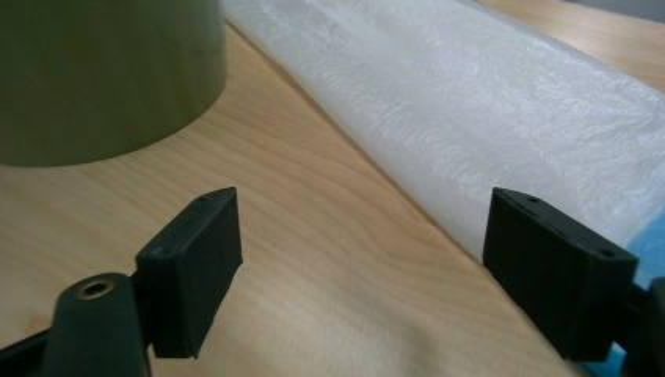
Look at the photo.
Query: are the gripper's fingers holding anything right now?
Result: no, there's nothing between the fingers.
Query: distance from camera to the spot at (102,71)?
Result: Roughly 152 mm
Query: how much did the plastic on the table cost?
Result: i can't tell what it cost from a photo.
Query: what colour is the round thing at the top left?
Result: it's a dull olive green.
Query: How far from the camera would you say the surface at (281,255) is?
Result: Roughly 148 mm
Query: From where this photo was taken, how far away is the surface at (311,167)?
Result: Roughly 184 mm
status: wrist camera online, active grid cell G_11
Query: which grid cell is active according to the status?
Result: the active grid cell is G_11.
